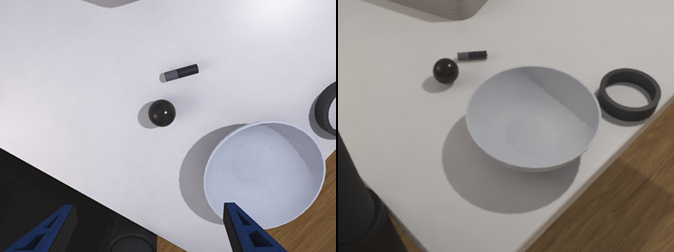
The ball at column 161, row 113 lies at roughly 36.2 centimetres from the camera.
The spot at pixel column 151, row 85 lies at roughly 39.1 centimetres from the camera.
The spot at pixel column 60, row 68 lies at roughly 38.0 centimetres from the camera.
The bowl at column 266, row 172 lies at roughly 43.7 centimetres from the camera.
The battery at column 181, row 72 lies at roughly 37.2 centimetres from the camera.
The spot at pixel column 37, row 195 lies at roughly 79.2 centimetres from the camera.
